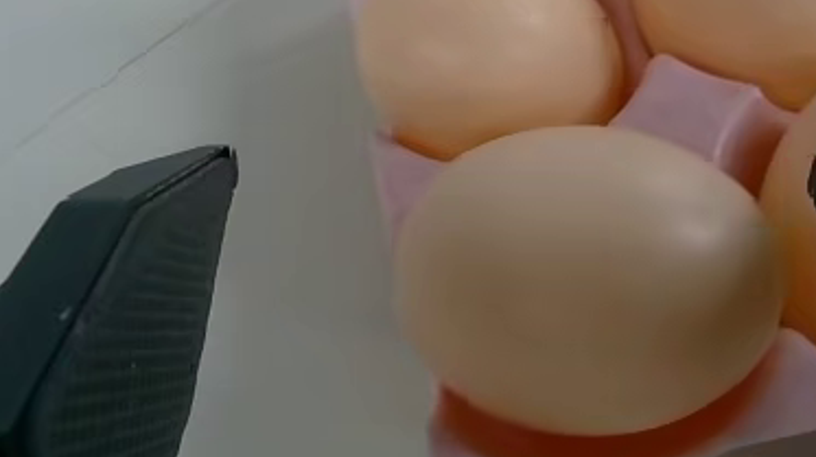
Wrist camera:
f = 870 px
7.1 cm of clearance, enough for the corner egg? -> yes
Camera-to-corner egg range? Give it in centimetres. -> 9.4 cm
